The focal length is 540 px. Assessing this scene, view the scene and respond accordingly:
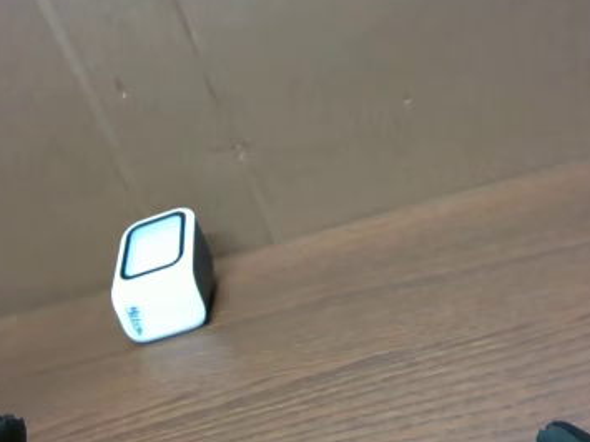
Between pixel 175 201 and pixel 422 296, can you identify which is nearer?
pixel 422 296

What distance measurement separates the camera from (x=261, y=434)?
36.6 centimetres

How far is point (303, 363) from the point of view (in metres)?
0.422

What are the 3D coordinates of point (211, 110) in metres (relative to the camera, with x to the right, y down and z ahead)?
(-0.093, -0.122, 0.602)

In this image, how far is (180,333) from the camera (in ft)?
1.751

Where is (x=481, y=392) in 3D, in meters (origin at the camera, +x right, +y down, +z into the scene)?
(0.116, 0.107, 0.334)

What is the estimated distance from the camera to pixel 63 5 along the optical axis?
22.53 inches

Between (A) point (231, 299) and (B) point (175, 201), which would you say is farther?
(B) point (175, 201)

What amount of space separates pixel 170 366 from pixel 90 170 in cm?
29.1

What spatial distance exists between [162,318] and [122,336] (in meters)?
0.079

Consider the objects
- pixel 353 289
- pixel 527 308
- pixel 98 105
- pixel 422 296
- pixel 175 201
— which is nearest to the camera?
pixel 527 308

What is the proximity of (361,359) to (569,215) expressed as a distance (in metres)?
0.239

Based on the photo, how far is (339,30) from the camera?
0.550 metres

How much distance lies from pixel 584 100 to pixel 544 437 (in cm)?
54.2

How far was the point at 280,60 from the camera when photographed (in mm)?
570

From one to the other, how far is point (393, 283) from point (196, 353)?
7.47 inches

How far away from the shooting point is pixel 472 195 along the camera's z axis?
0.588 metres

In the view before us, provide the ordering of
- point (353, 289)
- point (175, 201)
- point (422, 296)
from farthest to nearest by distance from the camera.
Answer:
1. point (175, 201)
2. point (353, 289)
3. point (422, 296)

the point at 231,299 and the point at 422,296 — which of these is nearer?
the point at 422,296

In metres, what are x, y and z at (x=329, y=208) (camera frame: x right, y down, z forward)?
(0.040, -0.014, 0.633)

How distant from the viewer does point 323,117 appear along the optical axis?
58.9cm

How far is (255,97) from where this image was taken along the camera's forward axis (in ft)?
1.933

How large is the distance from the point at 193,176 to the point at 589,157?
431mm
